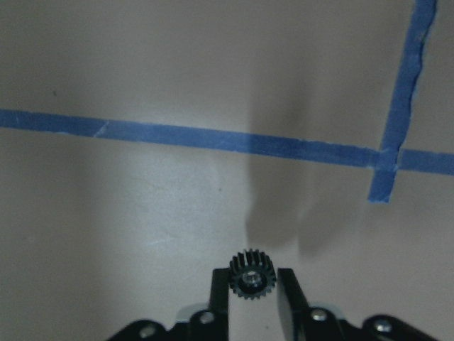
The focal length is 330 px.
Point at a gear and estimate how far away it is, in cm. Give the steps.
Location: (252, 275)
Edge pixels: (252, 250), (252, 298)
Apparent size = 298 − 250 = 48 px
Actual size ≈ 2.2 cm
Distance from the camera = focal length × actual size ÷ apparent size = 330 × 2.2 ÷ 48 = 15.1 cm
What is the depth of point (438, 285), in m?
0.168
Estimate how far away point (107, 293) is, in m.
0.202
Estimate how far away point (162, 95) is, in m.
0.158
